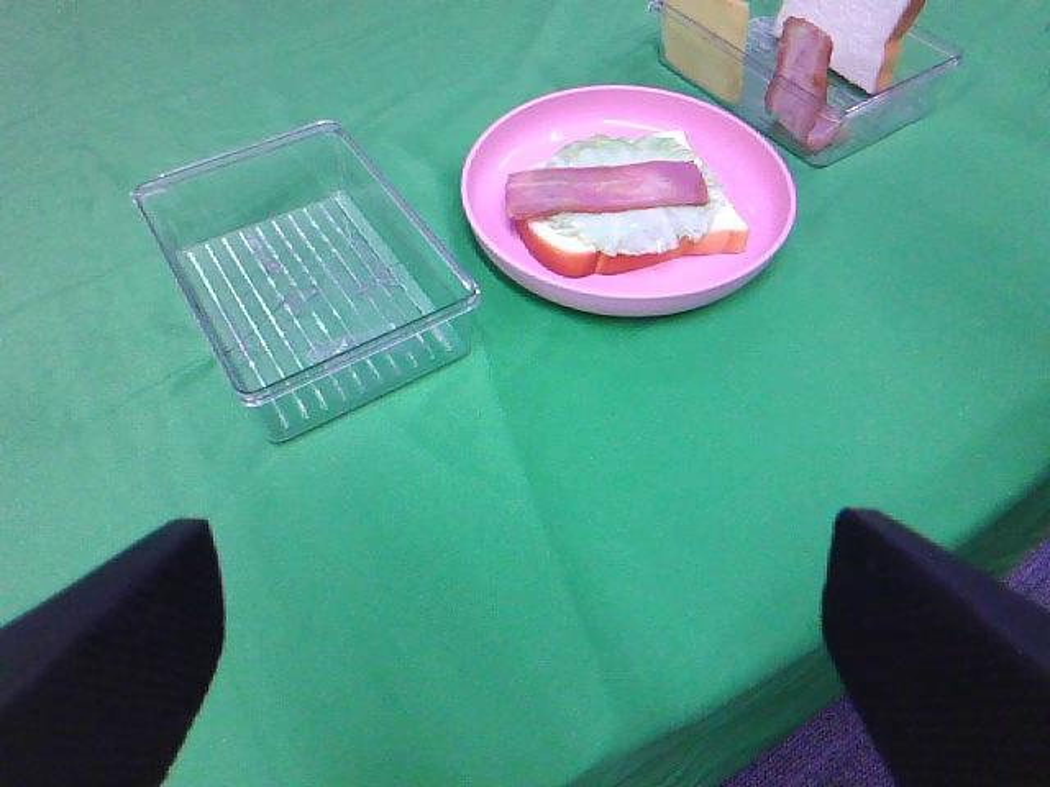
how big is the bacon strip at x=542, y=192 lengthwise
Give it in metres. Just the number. 0.124
